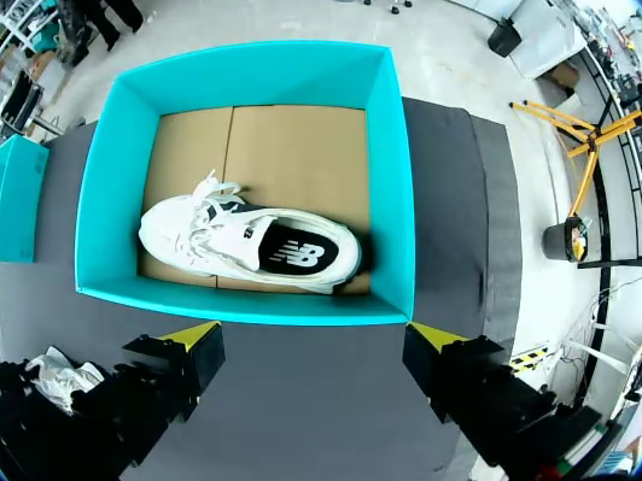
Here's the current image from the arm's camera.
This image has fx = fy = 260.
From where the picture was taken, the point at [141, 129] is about 30 cm away.
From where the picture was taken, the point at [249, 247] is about 22 cm away.
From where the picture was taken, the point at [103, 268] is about 24 cm away.
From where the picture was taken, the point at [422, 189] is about 36 cm away.
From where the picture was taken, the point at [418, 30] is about 127 cm away.
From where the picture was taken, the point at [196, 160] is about 34 cm away.
